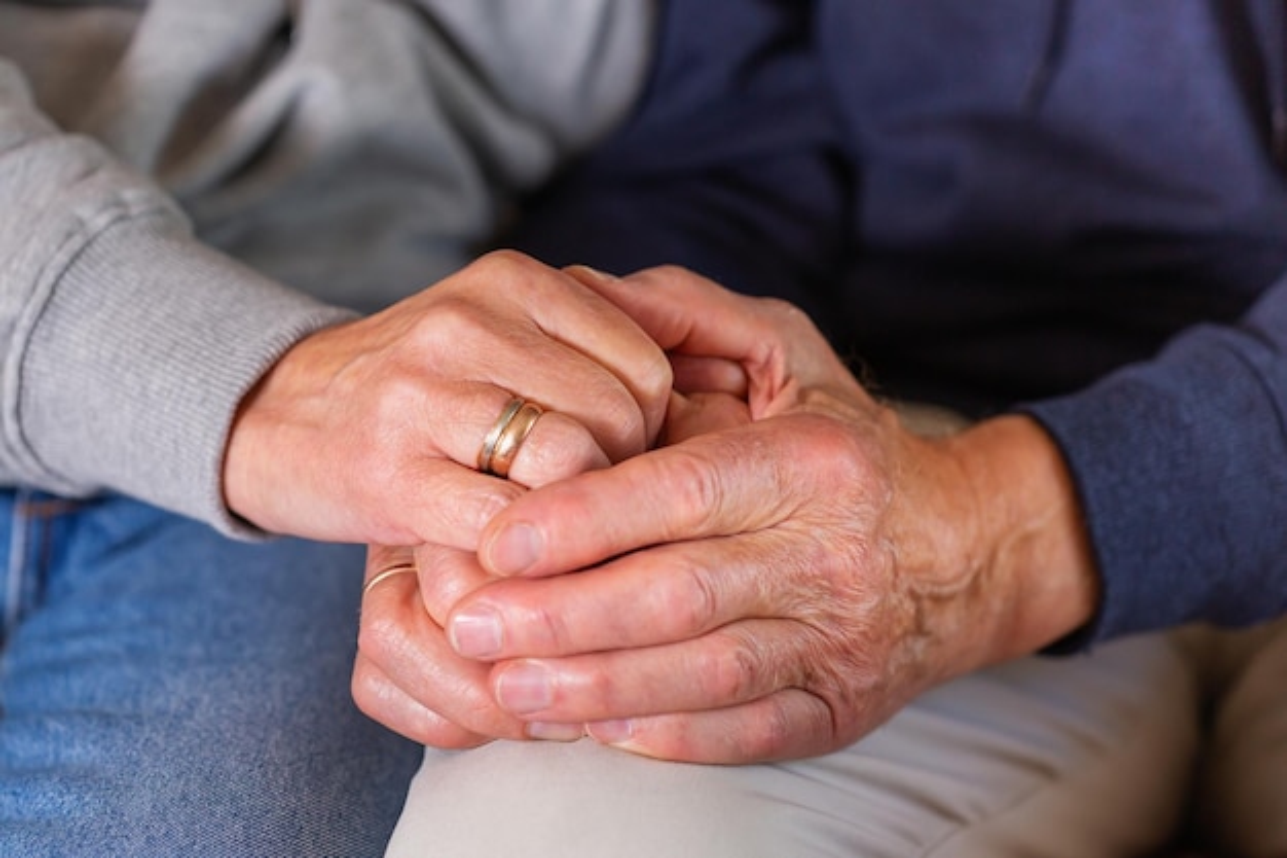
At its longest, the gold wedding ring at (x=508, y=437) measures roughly 19 mm.
